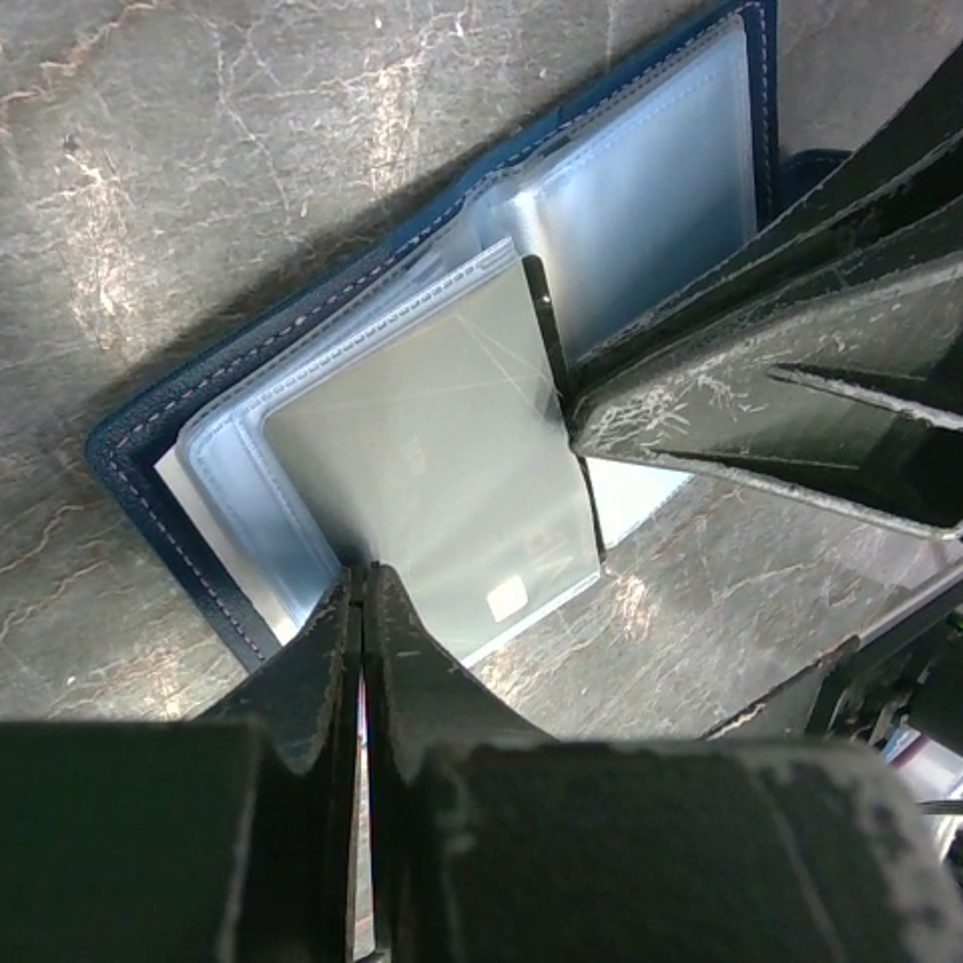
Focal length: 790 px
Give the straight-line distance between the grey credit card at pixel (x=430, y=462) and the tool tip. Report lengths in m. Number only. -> 0.03
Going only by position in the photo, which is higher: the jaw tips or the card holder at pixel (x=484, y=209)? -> the card holder at pixel (x=484, y=209)
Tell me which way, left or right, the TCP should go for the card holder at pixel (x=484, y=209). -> right
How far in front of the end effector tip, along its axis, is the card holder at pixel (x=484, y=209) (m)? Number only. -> 0.04
